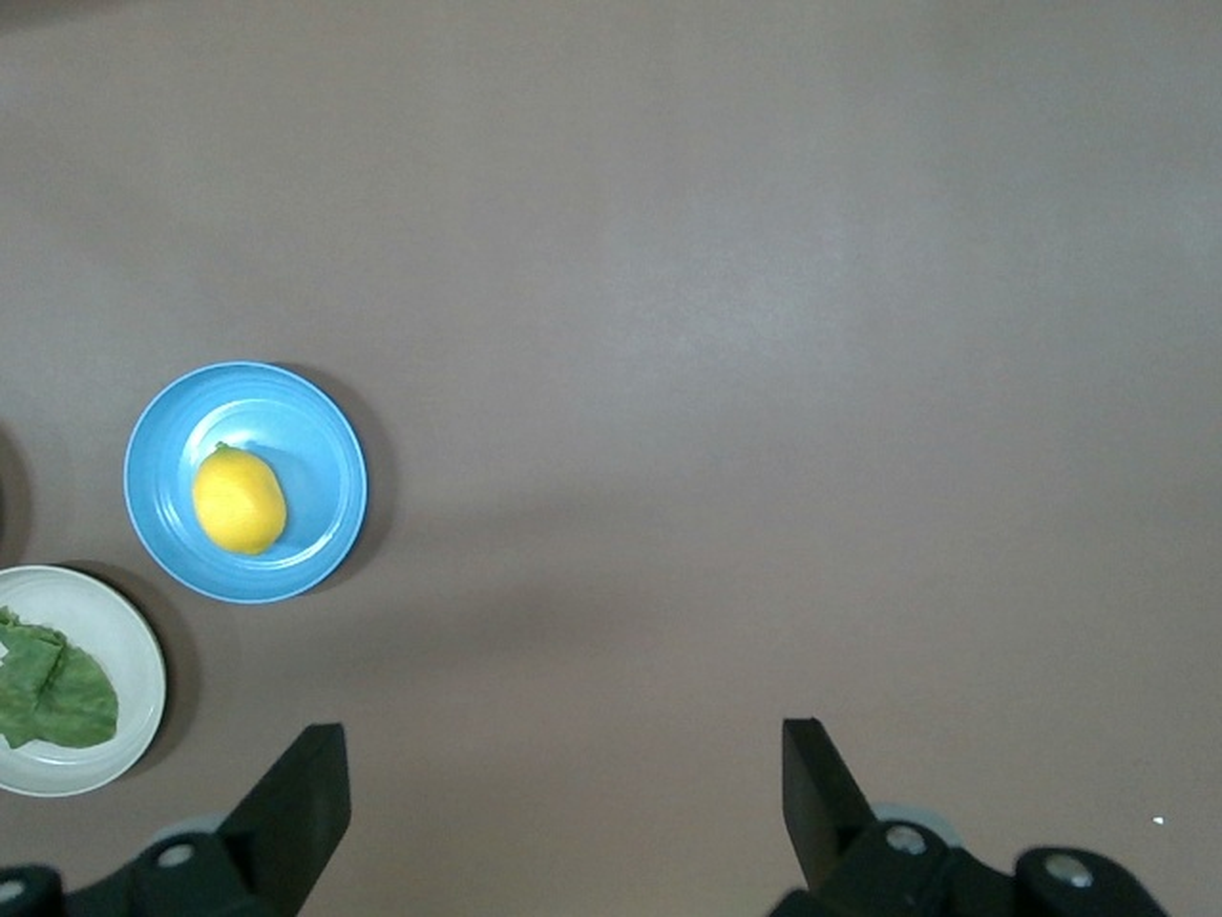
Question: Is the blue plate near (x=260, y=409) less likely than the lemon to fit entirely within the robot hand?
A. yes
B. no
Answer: A. yes

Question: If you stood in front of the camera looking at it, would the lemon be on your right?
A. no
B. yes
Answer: B. yes

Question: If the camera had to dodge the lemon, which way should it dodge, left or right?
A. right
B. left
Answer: A. right

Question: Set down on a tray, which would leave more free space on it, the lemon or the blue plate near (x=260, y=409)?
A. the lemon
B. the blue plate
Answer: A. the lemon

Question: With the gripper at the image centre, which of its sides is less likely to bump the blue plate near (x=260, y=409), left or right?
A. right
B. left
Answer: A. right

